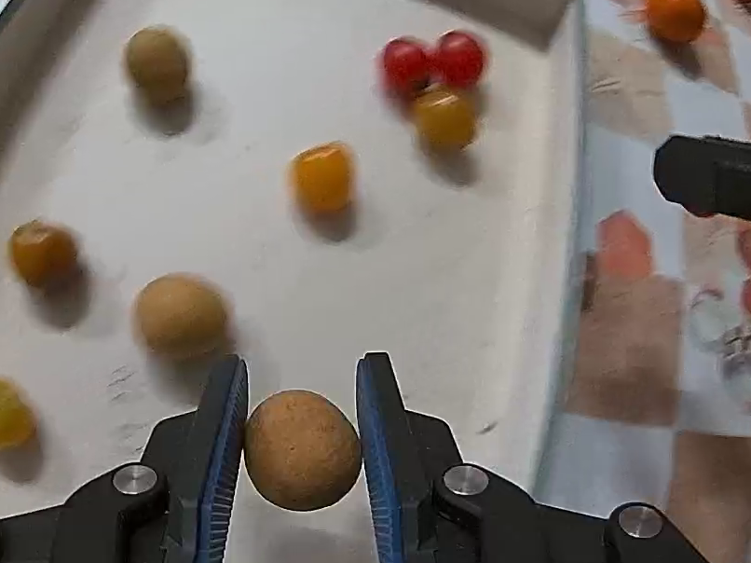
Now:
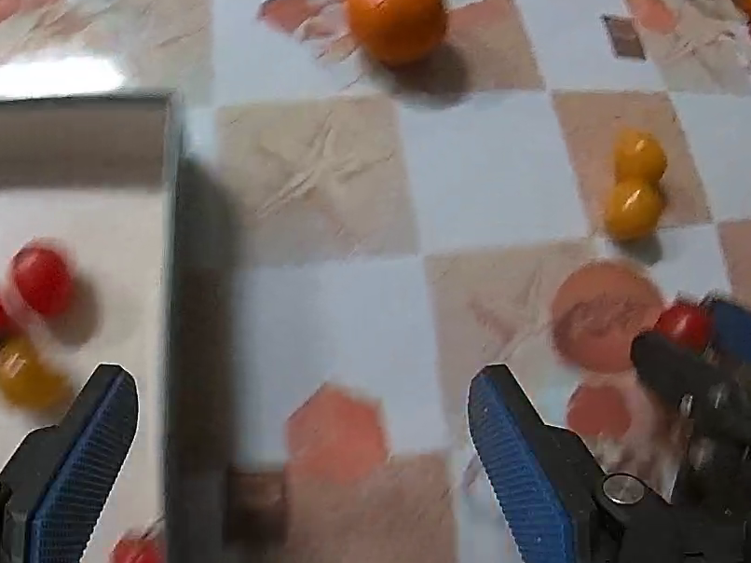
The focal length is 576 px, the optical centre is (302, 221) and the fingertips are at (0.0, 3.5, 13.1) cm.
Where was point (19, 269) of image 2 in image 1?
[447, 45]
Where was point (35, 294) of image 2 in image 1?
[457, 66]
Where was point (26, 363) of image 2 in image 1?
[464, 104]
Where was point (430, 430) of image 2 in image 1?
[675, 266]
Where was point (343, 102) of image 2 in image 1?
[634, 49]
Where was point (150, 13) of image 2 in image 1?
out of view
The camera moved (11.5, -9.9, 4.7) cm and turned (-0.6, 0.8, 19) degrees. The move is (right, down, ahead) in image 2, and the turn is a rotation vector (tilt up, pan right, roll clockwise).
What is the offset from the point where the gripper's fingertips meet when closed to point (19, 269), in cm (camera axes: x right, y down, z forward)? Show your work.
Same point in image 1: (447, 45)
Lens distortion: too large to triangulate
Depth by eye ≈ 15.9 cm
Right of the camera ≈ -8.6 cm
Down from the camera ≈ 1.5 cm
Offset = (right, down, depth) - fingertips = (-8.6, 1.5, 15.9) - (0.0, 3.5, 13.1) = (-8.6, -2.0, 2.8) cm
Would the fingertips close on that exact spot? no
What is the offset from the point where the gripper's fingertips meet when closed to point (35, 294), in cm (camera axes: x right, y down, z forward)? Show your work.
Same point in image 1: (457, 66)
Lens distortion: too large to triangulate
Depth by eye ≈ 15.9 cm
Right of the camera ≈ -8.0 cm
Down from the camera ≈ 2.2 cm
Offset = (right, down, depth) - fingertips = (-8.0, 2.2, 15.9) - (0.0, 3.5, 13.1) = (-8.0, -1.3, 2.8) cm
Would the fingertips close on that exact spot? no
